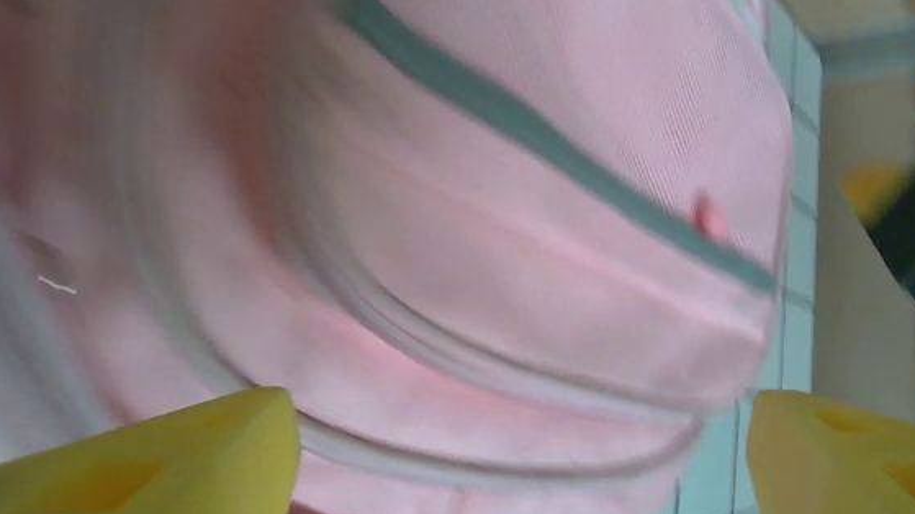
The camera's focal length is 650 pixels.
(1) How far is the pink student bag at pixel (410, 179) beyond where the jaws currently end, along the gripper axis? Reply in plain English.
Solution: The approach depth from the fingertips to the pink student bag is about 6.1 cm.
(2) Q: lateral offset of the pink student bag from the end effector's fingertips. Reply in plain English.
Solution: The lateral move that lines the hand up with the pink student bag is 2.5 cm to the left.
